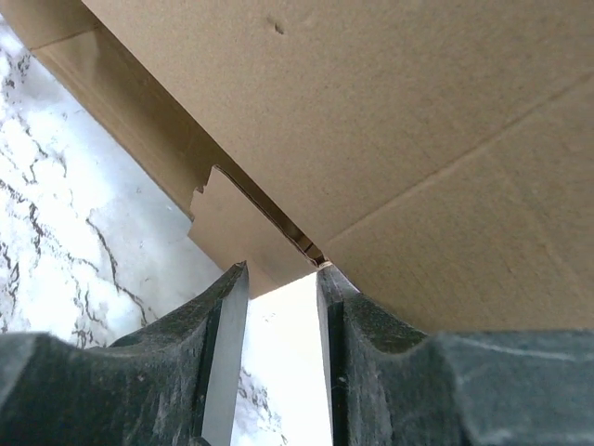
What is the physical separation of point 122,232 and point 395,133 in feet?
0.487

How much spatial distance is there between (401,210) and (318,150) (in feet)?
0.075

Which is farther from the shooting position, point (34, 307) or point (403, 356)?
point (34, 307)

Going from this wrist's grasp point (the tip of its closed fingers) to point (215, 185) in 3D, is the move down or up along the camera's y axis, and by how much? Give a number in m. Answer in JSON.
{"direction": "up", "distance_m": 0.033}

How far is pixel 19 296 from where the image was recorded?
5.55 inches

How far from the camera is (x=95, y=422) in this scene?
0.136 feet

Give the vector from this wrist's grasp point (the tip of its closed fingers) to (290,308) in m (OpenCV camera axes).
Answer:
(0.002, 0.029, 0.056)

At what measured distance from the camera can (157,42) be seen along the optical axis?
3.87 inches

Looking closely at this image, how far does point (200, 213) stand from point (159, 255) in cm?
3.6

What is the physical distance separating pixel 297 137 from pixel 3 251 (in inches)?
5.37

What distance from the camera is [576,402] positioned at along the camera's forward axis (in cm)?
3.1

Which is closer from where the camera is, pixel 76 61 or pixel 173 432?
pixel 173 432

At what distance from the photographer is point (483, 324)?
8.5 cm

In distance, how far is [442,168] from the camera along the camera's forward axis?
0.222 feet

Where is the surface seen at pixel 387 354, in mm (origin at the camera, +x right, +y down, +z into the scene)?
(10, 15, 41)

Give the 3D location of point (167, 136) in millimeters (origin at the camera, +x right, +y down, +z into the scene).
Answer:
(-66, -44, 183)

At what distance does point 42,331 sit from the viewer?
14.0 centimetres

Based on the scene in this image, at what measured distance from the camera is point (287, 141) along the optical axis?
88 mm

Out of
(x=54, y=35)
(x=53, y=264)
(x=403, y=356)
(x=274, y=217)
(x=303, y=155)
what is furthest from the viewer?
(x=54, y=35)

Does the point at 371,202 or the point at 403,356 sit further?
the point at 371,202

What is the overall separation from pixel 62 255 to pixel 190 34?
0.117m

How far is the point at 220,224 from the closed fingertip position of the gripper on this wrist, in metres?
0.033

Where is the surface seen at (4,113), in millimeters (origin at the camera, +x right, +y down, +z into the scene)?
(-138, -52, 170)

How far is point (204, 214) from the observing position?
0.528ft

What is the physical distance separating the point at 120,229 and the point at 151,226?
0.015 m

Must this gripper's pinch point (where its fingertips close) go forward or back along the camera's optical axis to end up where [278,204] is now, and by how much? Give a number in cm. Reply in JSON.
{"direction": "back", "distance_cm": 4.6}

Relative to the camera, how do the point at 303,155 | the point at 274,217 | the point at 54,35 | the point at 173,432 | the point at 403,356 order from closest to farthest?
the point at 403,356, the point at 173,432, the point at 303,155, the point at 274,217, the point at 54,35
